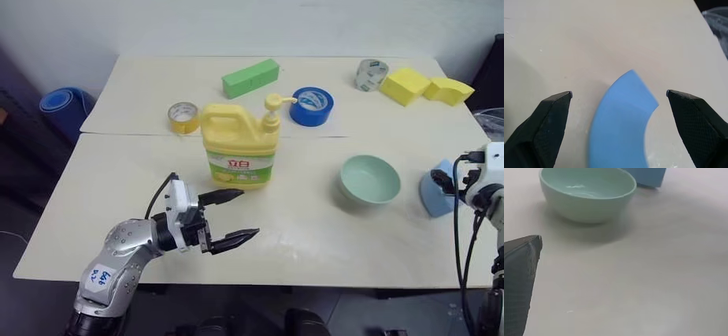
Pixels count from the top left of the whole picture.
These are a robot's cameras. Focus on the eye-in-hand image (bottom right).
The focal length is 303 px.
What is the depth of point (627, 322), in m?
0.281
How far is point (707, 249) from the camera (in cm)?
40.3
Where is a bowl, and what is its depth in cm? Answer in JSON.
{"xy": [587, 187], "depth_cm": 45.1}
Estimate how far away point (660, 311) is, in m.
0.299
